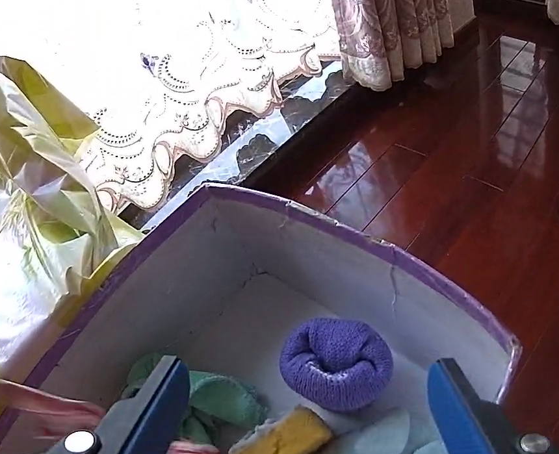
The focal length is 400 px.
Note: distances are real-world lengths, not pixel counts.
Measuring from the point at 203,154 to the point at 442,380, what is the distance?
41.94 inches

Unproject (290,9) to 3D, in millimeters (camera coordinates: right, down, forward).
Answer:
(23, -646, 1059)

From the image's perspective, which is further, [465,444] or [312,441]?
[312,441]

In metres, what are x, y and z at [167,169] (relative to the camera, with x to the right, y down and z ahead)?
(-0.305, -0.160, 1.053)

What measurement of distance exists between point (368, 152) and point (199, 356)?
0.91 metres

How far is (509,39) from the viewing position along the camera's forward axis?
50.99 inches

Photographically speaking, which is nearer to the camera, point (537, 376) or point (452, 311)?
point (452, 311)

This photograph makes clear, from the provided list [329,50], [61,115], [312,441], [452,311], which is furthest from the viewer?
[329,50]

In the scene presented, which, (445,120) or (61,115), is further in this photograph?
(445,120)

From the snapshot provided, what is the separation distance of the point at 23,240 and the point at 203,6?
0.81 meters

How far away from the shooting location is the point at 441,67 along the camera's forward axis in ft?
4.24

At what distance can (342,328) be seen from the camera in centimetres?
23.8

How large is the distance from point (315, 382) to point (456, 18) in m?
1.46

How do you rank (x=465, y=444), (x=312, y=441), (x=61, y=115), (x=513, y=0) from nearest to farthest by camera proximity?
1. (x=465, y=444)
2. (x=312, y=441)
3. (x=61, y=115)
4. (x=513, y=0)

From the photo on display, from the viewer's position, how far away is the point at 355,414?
0.23m

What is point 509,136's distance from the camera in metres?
0.98

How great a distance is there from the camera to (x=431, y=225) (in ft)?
2.90

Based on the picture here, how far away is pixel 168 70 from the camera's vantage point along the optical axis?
914 mm

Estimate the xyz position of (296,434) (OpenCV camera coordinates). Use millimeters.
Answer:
(9, 126, 220)

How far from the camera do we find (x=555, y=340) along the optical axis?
0.61 m

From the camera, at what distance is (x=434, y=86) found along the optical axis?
1.23m

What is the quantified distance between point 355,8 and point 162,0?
1.665ft

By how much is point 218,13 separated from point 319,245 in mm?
892
